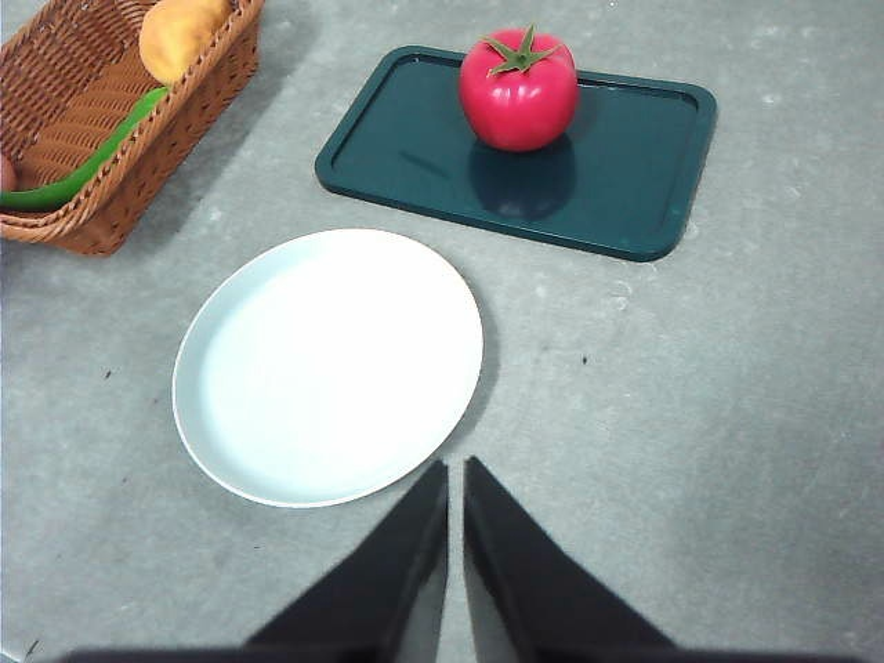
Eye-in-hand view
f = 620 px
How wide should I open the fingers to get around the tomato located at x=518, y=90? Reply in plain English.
It measures about 3.1in.
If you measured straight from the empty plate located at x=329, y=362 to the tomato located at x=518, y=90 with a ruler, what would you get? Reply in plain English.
Somewhere around 8.3in.
